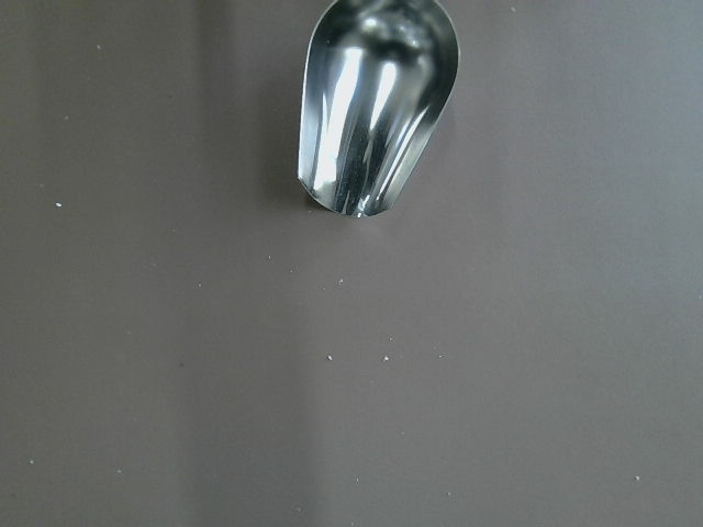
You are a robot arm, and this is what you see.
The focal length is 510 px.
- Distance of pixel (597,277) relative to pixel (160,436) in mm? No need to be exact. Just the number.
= 329
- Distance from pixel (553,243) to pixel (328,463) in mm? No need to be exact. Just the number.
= 221
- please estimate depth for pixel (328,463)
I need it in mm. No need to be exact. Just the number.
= 359
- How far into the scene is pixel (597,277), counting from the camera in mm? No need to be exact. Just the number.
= 354
